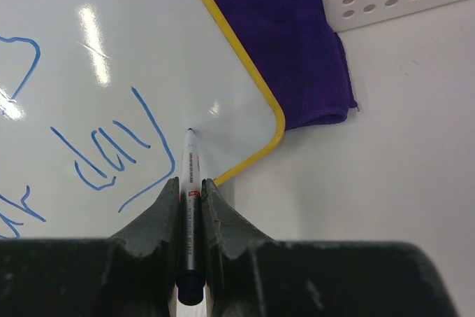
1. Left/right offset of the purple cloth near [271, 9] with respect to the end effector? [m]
right 0.074
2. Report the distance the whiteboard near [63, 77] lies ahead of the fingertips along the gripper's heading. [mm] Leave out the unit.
76
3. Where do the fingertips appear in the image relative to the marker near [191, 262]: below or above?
Above
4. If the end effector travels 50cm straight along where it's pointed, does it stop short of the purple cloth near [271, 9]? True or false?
False
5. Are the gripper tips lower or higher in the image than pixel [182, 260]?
Higher
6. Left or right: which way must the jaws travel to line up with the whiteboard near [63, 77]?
left
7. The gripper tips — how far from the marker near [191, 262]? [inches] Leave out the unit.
2.4
